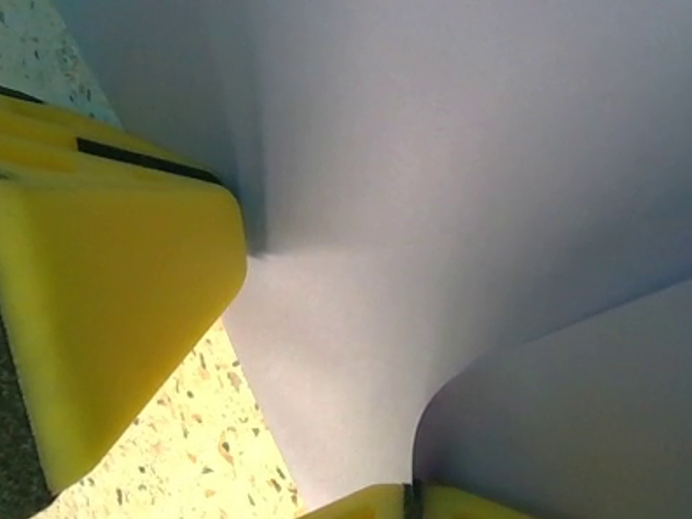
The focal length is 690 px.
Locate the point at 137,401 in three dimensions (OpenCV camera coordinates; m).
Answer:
(-0.024, 0.016, 0.081)

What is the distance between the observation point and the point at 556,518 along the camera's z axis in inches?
3.11

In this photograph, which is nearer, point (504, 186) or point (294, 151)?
point (504, 186)

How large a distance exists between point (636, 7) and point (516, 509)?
0.059 metres

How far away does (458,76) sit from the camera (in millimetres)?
77

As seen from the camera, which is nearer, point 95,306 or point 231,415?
point 95,306

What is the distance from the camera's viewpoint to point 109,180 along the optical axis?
0.258 feet

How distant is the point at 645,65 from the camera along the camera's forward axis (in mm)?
63

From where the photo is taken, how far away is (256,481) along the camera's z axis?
120 mm

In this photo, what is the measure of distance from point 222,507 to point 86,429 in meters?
0.061

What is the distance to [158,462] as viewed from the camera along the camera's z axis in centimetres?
14.2

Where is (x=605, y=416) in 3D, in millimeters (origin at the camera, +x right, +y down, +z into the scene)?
(28, 17, 73)

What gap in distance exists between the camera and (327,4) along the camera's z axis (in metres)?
0.088

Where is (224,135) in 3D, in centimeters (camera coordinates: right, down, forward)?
(-1.8, -1.9, 10.6)

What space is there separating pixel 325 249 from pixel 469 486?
3.7 centimetres

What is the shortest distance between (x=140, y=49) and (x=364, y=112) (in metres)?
0.049

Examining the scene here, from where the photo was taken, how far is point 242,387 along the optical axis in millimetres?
117

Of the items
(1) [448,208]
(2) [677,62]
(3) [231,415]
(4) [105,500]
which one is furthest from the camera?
(4) [105,500]

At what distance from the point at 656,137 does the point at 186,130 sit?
0.245 ft

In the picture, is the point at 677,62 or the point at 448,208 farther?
the point at 448,208

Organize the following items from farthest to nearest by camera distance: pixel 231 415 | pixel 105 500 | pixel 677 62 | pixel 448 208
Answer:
pixel 105 500, pixel 231 415, pixel 448 208, pixel 677 62

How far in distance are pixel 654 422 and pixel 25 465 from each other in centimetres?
6.5

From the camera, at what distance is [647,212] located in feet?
0.216
